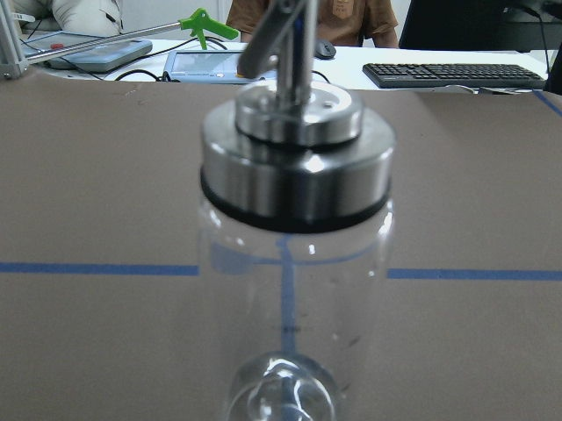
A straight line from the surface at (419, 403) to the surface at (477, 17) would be 27.3 inches long.
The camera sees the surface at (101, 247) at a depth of 12.1 inches.
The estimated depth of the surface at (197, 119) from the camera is 20.0 inches.
